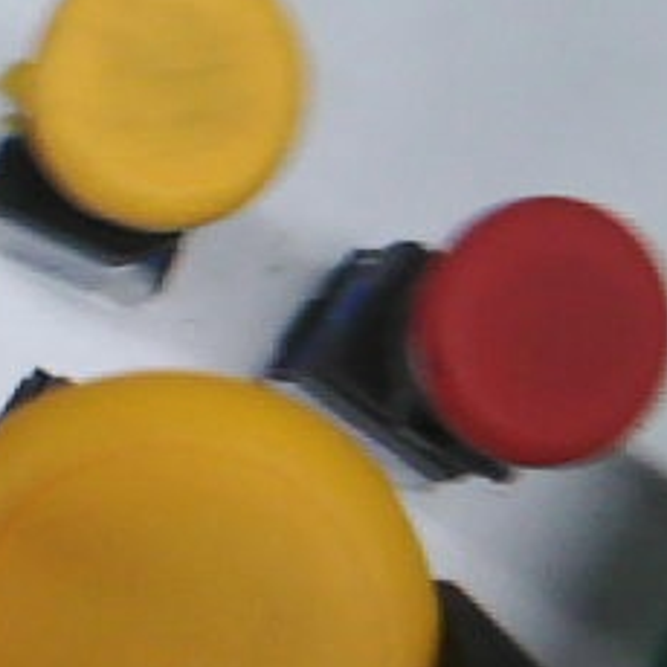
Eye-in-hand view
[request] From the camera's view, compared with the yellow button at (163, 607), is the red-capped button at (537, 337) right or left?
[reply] right
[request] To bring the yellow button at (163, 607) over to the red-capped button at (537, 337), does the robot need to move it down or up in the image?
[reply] up
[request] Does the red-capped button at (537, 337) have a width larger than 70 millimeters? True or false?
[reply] false
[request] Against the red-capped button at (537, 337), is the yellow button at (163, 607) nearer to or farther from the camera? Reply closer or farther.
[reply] closer
